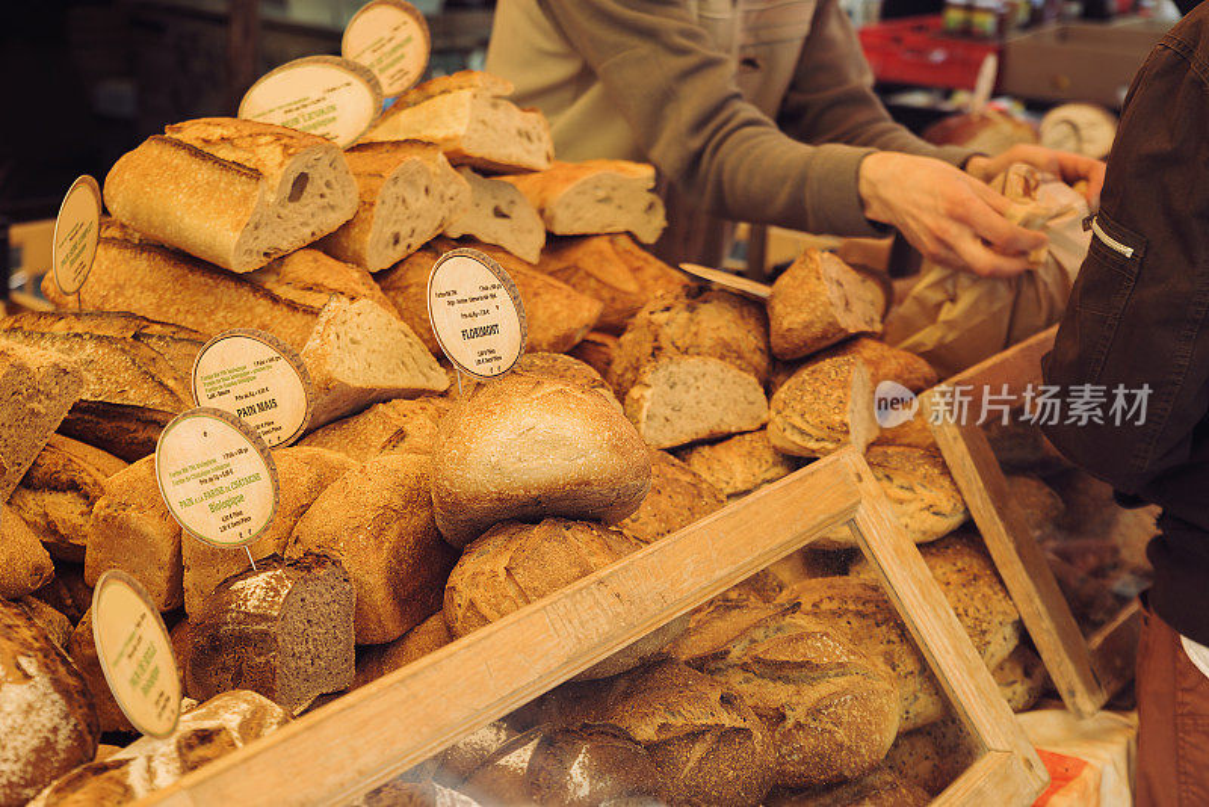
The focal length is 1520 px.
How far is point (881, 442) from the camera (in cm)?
138.8
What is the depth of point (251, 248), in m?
1.295
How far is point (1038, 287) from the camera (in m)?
1.512
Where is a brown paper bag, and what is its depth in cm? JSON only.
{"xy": [998, 303], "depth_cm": 151.1}
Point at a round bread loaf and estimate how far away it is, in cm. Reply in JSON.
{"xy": [535, 457], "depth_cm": 108.5}
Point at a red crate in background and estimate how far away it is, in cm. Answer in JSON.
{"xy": [922, 53], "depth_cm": 326.8}
